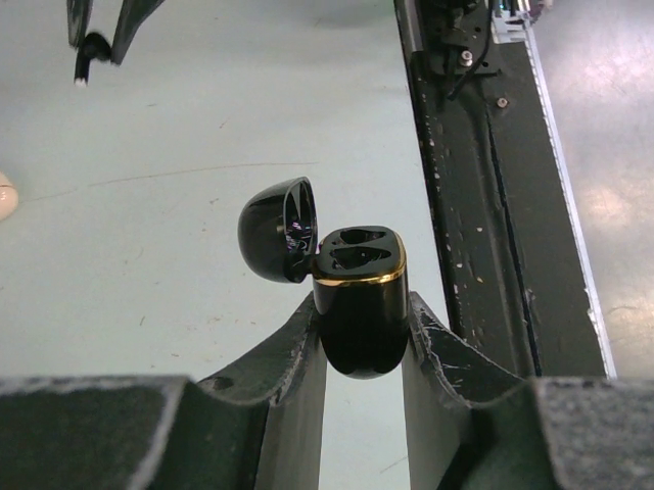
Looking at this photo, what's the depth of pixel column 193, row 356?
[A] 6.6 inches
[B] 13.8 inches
B
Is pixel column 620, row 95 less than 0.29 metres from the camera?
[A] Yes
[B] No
B
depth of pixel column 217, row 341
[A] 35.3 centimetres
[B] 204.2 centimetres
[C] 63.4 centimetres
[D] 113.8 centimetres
A
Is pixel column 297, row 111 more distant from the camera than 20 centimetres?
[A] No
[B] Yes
B
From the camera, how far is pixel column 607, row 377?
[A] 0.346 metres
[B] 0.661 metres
A
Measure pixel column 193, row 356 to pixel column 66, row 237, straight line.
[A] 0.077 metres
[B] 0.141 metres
B
